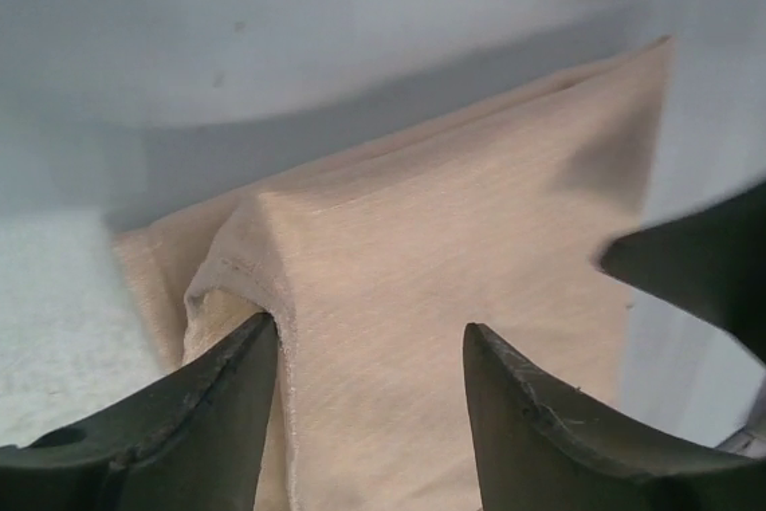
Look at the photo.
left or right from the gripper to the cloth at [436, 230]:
right
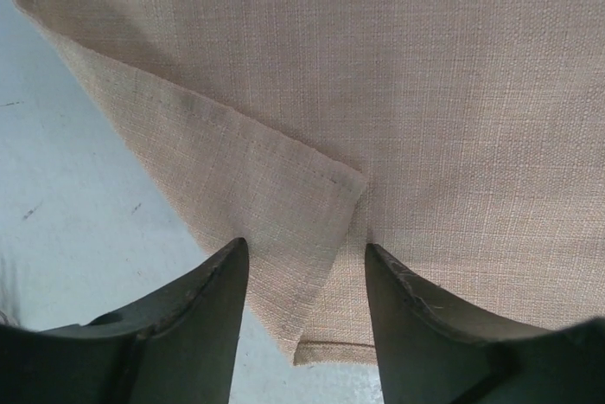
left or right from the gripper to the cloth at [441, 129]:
right
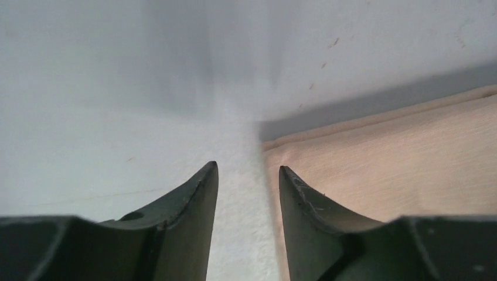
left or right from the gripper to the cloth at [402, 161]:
right
